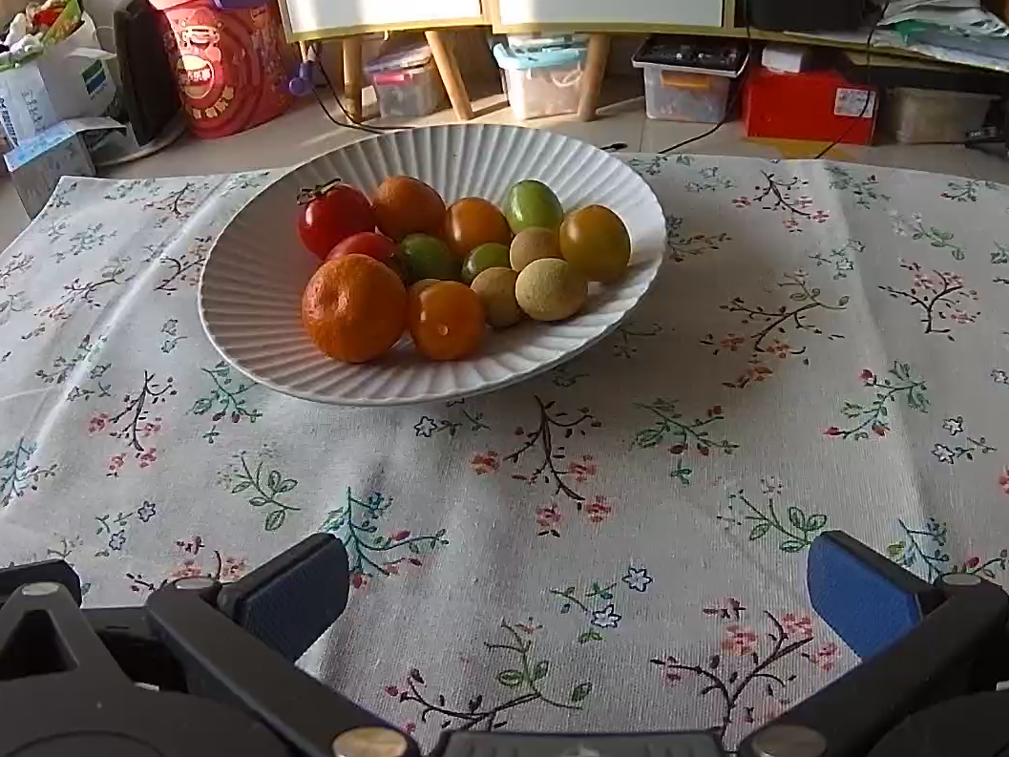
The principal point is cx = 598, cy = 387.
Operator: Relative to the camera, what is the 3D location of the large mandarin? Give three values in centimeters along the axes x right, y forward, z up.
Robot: (-8.0, 24.6, 2.4)
